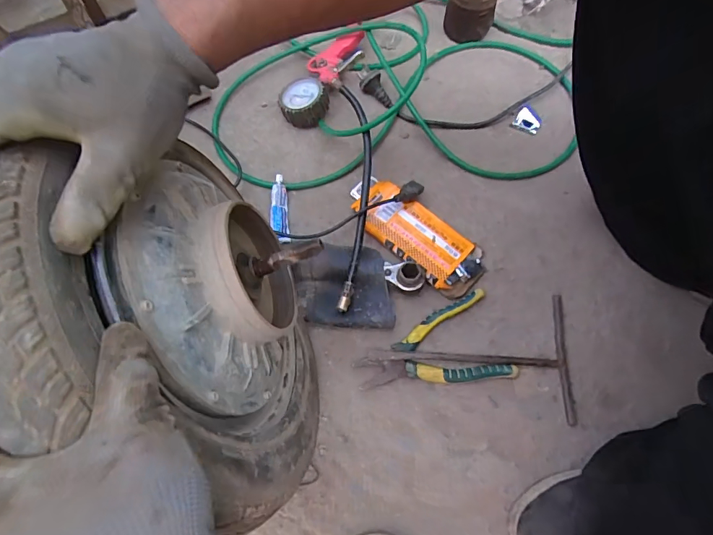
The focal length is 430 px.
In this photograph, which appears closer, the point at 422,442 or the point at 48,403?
the point at 48,403

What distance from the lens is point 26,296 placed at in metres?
0.20

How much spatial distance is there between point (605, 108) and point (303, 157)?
1.267ft

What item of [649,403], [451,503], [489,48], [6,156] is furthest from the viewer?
[489,48]

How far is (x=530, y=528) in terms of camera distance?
43.8 centimetres

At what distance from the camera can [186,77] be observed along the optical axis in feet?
0.81

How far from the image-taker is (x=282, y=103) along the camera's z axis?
2.083 feet

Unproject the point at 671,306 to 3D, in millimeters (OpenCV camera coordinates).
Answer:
(407, 51, 574)

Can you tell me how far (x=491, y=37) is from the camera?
0.74 meters

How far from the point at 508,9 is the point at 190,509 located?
87.0cm

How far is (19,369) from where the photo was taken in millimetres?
189

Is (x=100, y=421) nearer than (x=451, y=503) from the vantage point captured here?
Yes

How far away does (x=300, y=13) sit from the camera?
0.27 m

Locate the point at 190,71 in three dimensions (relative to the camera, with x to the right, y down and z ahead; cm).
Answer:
(-9.7, -11.4, 24.7)

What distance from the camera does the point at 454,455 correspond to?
49.5cm

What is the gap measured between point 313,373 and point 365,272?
0.15 meters

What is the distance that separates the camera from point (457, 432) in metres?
0.51

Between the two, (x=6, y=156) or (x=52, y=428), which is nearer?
(x=52, y=428)

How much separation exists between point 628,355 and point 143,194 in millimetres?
578

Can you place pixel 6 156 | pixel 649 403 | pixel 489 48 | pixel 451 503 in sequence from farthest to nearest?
1. pixel 489 48
2. pixel 649 403
3. pixel 451 503
4. pixel 6 156

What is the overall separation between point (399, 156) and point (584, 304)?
32.3 centimetres

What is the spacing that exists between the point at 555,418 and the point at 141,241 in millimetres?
484

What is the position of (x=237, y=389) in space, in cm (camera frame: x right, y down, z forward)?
(-9.0, 9.1, 32.0)
